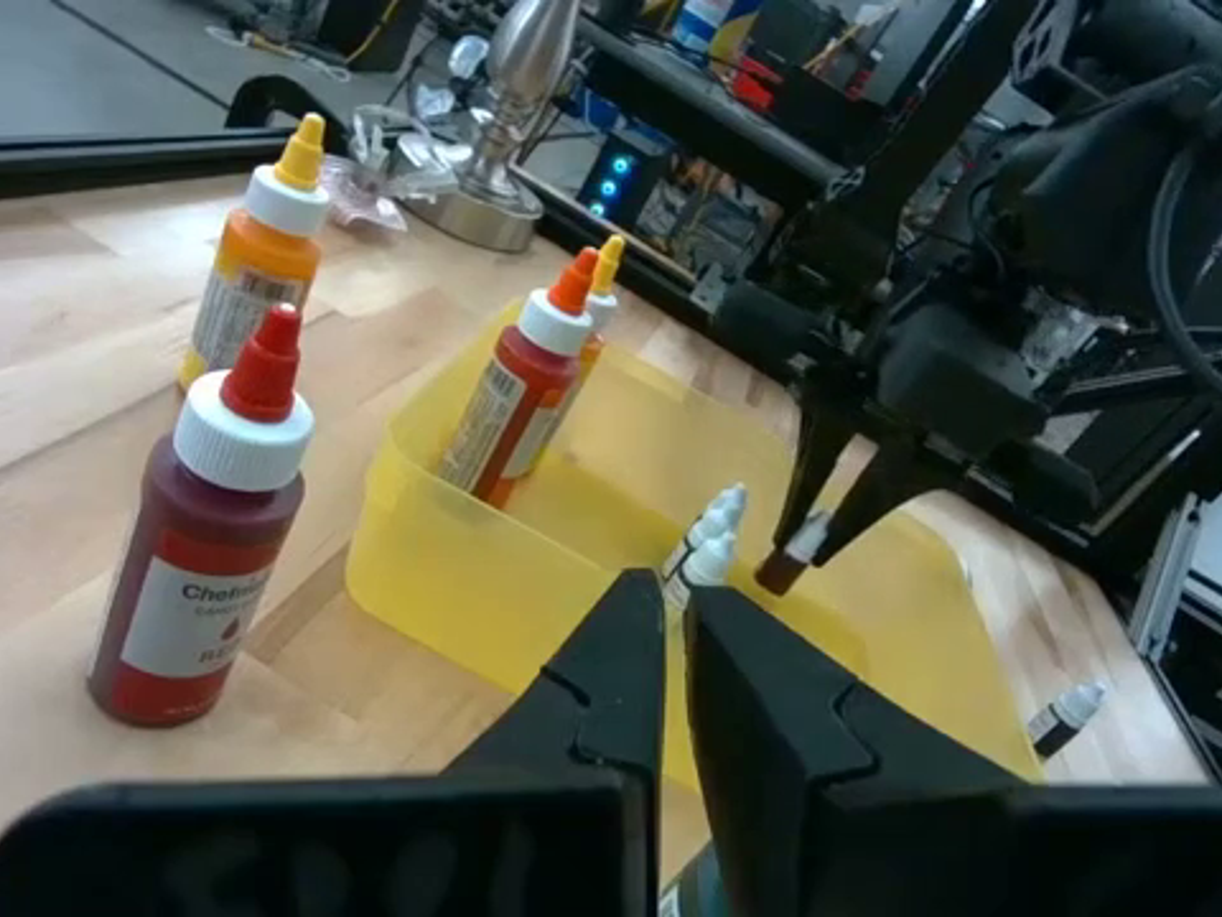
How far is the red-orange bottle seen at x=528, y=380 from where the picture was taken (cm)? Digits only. 33.8
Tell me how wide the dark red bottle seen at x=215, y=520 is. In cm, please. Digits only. 3.3
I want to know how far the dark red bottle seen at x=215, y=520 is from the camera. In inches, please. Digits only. 7.4
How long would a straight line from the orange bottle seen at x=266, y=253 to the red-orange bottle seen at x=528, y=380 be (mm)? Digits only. 110
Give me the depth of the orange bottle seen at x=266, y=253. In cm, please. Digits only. 30.8
